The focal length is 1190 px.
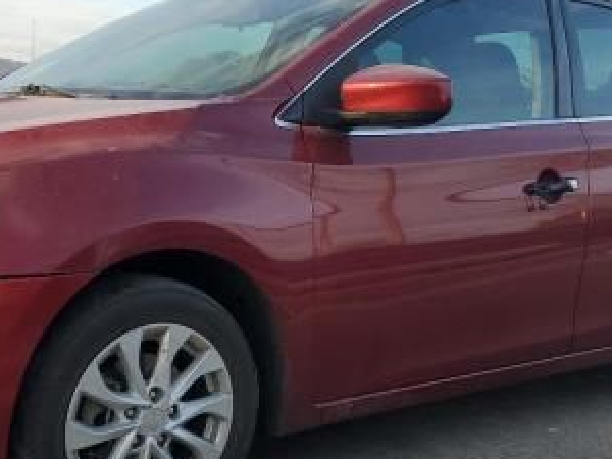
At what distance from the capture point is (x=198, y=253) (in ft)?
10.7

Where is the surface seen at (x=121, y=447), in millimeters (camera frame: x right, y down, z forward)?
(-489, 577, 3089)

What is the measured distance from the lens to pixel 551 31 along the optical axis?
446cm

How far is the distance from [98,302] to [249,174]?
594mm

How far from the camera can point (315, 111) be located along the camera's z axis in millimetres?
3535

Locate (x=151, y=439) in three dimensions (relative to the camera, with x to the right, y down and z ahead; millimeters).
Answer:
(-416, 567, 3157)

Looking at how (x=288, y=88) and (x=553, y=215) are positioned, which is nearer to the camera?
(x=288, y=88)

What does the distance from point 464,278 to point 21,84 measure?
5.50ft

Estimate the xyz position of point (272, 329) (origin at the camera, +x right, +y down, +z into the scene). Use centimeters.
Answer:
(-10, 29, 341)

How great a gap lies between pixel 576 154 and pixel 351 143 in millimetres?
1075

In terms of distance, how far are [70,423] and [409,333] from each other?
1223 mm

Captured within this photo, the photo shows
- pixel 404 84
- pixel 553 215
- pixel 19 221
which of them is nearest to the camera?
pixel 19 221

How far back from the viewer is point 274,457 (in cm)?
407

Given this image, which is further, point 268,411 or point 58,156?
point 268,411

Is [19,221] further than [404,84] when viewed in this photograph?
No

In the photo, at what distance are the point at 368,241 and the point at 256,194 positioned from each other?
17.3 inches

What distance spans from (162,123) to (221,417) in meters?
0.83

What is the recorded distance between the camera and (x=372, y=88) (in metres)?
3.43

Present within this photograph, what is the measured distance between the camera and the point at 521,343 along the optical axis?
419 cm

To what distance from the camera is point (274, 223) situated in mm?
3357

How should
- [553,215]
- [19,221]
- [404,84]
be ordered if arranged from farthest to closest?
[553,215] → [404,84] → [19,221]

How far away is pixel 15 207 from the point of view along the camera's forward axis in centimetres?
287

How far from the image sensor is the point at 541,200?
13.5 feet
